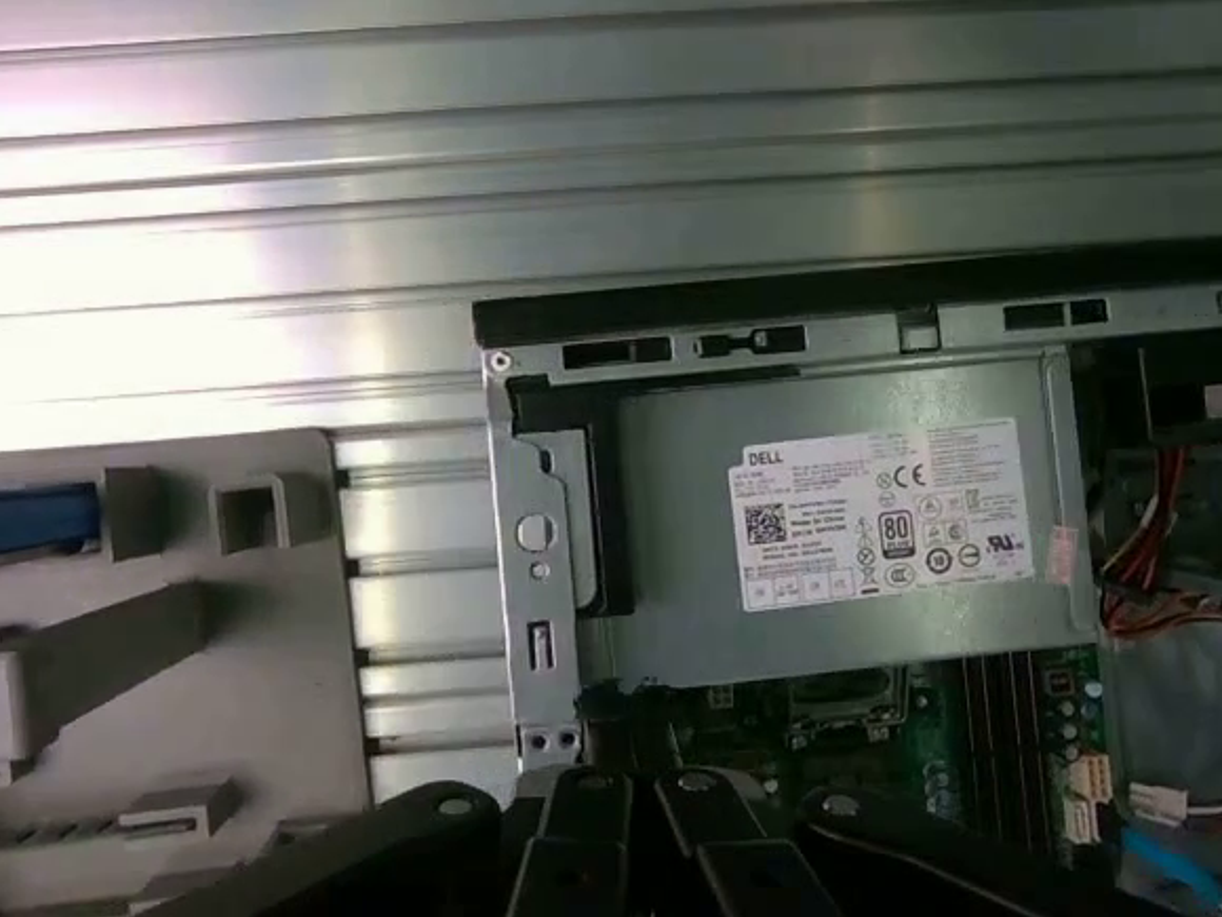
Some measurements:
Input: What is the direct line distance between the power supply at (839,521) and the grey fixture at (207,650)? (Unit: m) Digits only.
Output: 0.274
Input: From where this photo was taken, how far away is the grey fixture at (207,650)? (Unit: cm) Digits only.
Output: 35.5
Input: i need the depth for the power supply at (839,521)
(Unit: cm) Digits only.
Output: 21.5
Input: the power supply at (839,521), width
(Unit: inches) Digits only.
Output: 3.0
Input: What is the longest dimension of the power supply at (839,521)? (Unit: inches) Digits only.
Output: 4.7
